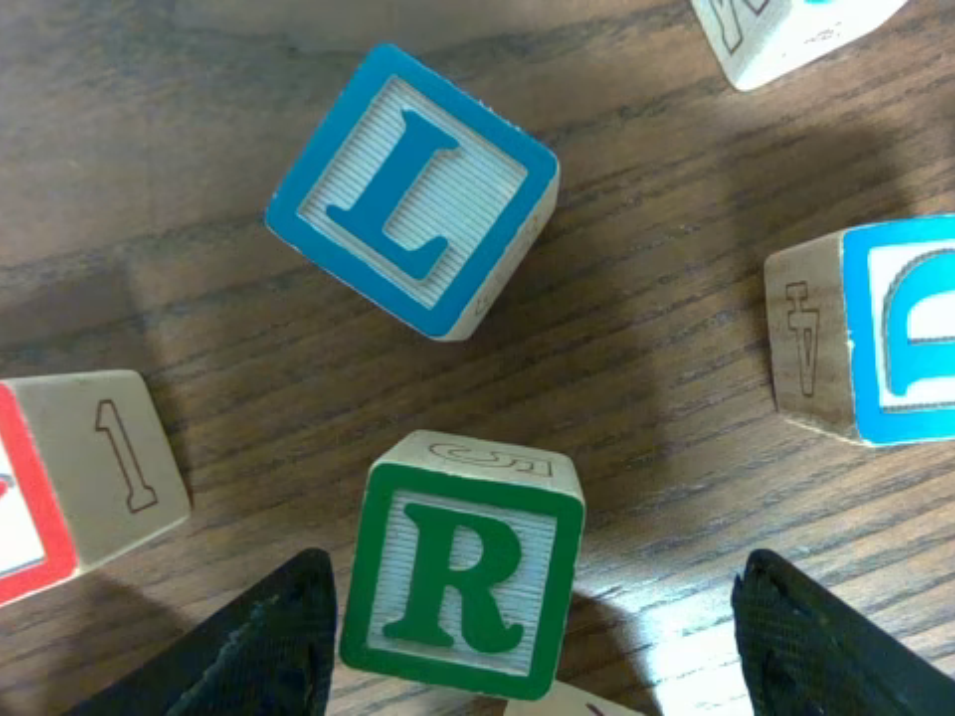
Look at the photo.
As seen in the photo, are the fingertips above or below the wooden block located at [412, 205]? below
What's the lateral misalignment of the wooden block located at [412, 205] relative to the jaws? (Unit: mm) left 15
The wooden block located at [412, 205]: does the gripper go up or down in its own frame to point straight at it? up
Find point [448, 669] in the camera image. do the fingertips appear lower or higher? higher
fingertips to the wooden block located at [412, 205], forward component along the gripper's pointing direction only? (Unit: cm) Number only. 1.6
